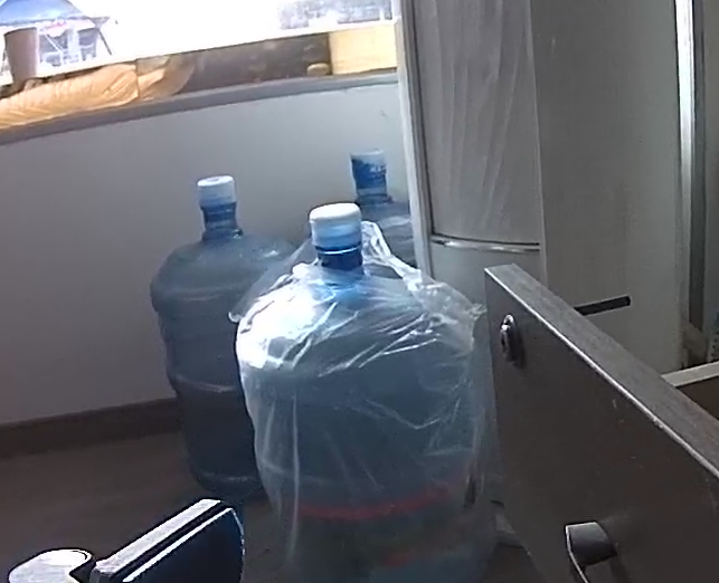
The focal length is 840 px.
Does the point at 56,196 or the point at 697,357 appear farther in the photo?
the point at 56,196

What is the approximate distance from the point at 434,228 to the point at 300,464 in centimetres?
35.2

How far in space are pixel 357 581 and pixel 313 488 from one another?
0.434 ft

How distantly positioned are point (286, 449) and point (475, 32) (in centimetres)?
51.3

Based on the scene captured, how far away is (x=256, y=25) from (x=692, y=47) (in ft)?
2.638

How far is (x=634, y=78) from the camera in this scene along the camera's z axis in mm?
923

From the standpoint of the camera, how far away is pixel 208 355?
1.200 meters

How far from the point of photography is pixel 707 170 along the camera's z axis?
4.084 ft

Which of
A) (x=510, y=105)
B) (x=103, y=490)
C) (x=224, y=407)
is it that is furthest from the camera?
(x=103, y=490)

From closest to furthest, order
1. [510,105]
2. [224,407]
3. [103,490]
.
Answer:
[510,105]
[224,407]
[103,490]

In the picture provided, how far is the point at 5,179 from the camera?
4.584 feet

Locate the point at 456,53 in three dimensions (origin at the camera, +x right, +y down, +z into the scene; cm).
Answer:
(10.8, -27.9, 94.0)

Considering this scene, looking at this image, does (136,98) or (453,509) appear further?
(136,98)

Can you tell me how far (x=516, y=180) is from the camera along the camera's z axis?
0.945 meters

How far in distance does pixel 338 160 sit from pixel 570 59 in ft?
1.986

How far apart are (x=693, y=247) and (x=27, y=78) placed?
1.201 metres

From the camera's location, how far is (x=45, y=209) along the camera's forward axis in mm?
1418

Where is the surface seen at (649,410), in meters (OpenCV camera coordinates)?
(0.083, 0.035, 0.229)

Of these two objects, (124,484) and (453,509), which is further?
(124,484)

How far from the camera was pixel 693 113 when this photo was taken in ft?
4.017

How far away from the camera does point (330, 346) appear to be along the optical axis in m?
0.869

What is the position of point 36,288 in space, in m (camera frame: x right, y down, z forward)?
(-0.600, -0.006, 1.455)

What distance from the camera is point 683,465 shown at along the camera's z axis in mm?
204
